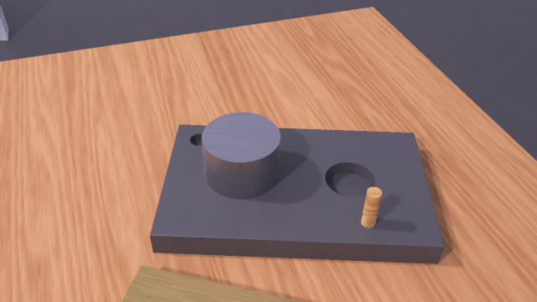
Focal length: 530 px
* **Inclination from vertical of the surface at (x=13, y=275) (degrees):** 90°
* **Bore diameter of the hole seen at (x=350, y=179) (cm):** 2.7 centimeters
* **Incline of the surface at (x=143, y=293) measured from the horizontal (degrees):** 0°
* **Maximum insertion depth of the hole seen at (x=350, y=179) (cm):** 0.8 centimeters
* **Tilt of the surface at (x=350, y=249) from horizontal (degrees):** 90°
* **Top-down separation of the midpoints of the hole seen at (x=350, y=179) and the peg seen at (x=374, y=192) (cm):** 3.2 centimeters
